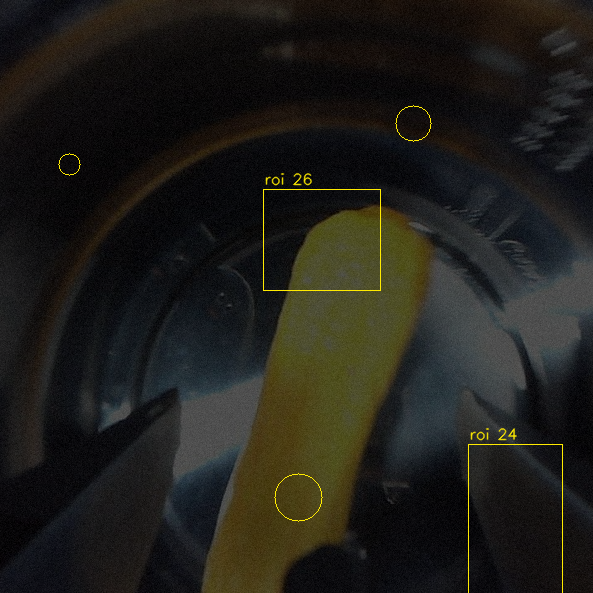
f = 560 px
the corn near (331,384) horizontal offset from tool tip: 0.1 inches right
